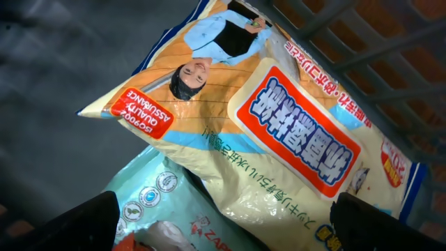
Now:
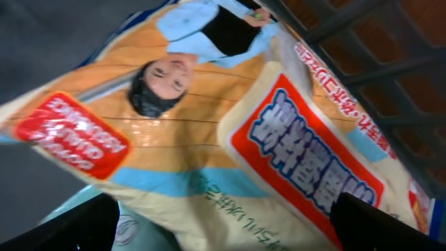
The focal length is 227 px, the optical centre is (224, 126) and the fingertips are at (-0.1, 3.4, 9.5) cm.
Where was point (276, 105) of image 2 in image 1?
[269, 89]
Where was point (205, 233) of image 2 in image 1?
[222, 175]
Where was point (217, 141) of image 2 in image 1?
[227, 114]
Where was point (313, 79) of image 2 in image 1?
[300, 68]
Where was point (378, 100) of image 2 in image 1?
[360, 81]
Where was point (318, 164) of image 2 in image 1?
[305, 131]
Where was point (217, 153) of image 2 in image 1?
[227, 123]
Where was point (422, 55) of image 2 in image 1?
[380, 45]
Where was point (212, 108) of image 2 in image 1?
[222, 93]
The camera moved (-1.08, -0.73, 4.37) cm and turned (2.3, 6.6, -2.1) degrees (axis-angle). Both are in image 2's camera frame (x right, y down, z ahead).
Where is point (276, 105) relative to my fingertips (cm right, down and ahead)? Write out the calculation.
In image 1: (269, 89)
Lens distortion: small
Corrected for the turn = (269, 89) rotated by (-2.3, -6.6, 2.1) degrees = (243, 100)
Shift in x = 243 − 276 = -33 px
Pixels from centre = 243 − 224 = 19 px
Depth = (focal length × move right − pixels from centre × move ahead) ÷ shift = (227 × (-1.08) − 19 × 4.37) ÷ (-33) = (-245.16 − 83.03) ÷ (-33) = -328.19 ÷ (-33) = 9.9 cm
Right of the camera = (x − centre x) × depth ÷ focal length = (276 − 224) × 9.9 ÷ 227 = 2.3 cm
Down from the camera = (y − centre y) × depth ÷ focal length = (105 − 126) × 9.9 ÷ 227 = -0.9 cm
From the fingertips = (right, down, depth) − fingertips = (2.3, -0.9, 9.9) − (-0.1, 3.4, 9.5) = (2.4, -4.3, 0.4) cm
If I closed now, would that point be between the fingertips? no
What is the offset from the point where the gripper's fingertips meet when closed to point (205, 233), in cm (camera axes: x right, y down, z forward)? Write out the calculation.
In image 1: (222, 175)
Lens distortion: small
Corrected for the turn = (222, 175) rotated by (-2.3, -6.6, 2.1) degrees = (194, 184)
Shift in y = 184 − 233 = -49 px
Pixels from centre = 184 − 126 = 58 px
Depth = (focal length × move down − pixels from centre × move ahead) ÷ shift = (227 × (-0.73) − 58 × 4.37) ÷ (-49) = (-165.71 − 253.46) ÷ (-49) = -419.17 ÷ (-49) = 8.6 cm
Right of the camera = (x − centre x) × depth ÷ focal length = (205 − 224) × 8.6 ÷ 227 = -0.7 cm
Down from the camera = (y − centre y) × depth ÷ focal length = (233 − 126) × 8.6 ÷ 227 = 4.1 cm
From the fingertips = (right, down, depth) − fingertips = (-0.7, 4.1, 8.6) − (-0.1, 3.4, 9.5) = (-0.6, 0.7, -0.9) cm
If I closed now, would that point be between the fingertips? yes
